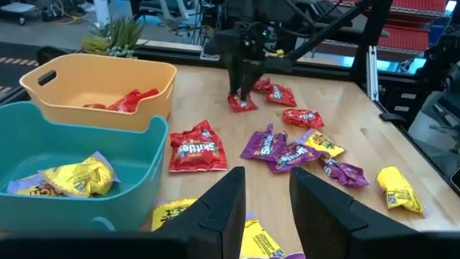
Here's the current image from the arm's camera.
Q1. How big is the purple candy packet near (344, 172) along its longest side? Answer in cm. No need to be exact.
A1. Around 7 centimetres

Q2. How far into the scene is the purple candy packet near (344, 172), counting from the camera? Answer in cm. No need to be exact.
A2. Around 38 centimetres

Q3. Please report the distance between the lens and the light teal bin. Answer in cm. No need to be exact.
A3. Around 34 centimetres

